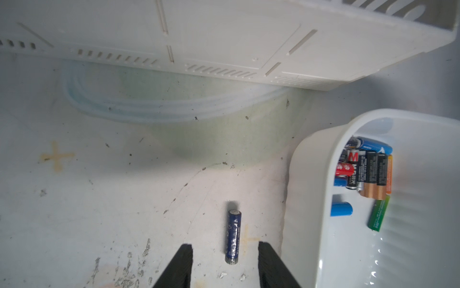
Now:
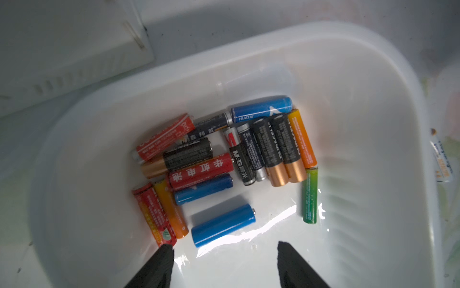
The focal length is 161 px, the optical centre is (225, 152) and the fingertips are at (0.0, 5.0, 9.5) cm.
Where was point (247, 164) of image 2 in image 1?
[357, 175]
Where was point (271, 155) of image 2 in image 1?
[373, 175]
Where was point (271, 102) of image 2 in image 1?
[382, 145]
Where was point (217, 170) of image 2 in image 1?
[345, 171]
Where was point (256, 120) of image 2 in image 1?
[370, 151]
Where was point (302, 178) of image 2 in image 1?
[381, 198]
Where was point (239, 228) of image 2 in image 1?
[341, 215]
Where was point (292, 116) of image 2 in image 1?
[388, 158]
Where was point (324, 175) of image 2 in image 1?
[393, 203]
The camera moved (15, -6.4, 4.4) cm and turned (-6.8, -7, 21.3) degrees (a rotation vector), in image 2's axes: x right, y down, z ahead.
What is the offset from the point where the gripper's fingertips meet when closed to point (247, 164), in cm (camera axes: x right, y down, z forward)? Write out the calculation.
In image 1: (357, 175)
Lens distortion: small
With the camera's turn undone = (357, 175) rotated by (6.8, 7, -21.3) degrees = (390, 98)
Parallax in x = 390 - 247 = 143 px
Pixels from centre = 390 - 225 = 165 px
Depth = (focal length · move right - pixels from centre · move ahead) / parallax = (161 · 15 - 165 · 4.4) / 143 = (2415 - 726) / 143 = 1689 / 143 = 11.8 cm
Right of the camera = (x - centre x) · depth / focal length = (247 - 225) · 11.8 / 161 = 1.6 cm
Down from the camera = (y - centre y) · depth / focal length = (164 - 152) · 11.8 / 161 = 0.9 cm
From the fingertips = (right, down, depth) - fingertips = (1.6, 0.9, 11.8) - (0.0, 5.0, 9.5) = (1.6, -4.1, 2.3) cm
Between the fingers? no
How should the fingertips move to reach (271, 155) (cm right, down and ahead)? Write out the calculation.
In image 1: (373, 175)
Lens distortion: small
With the camera's turn undone = (373, 175) rotated by (6.8, 7, -21.3) degrees = (410, 91)
Parallax in x = 410 - 271 = 139 px
Pixels from centre = 410 - 225 = 185 px
Depth = (focal length · move right - pixels from centre · move ahead) / parallax = (161 · 15 - 185 · 4.4) / 139 = (2415 - 814) / 139 = 1601 / 139 = 11.5 cm
Right of the camera = (x - centre x) · depth / focal length = (271 - 225) · 11.5 / 161 = 3.3 cm
Down from the camera = (y - centre y) · depth / focal length = (155 - 152) · 11.5 / 161 = 0.2 cm
From the fingertips = (right, down, depth) - fingertips = (3.3, 0.2, 11.5) - (0.0, 5.0, 9.5) = (3.3, -4.8, 2.0) cm
Between the fingers? no
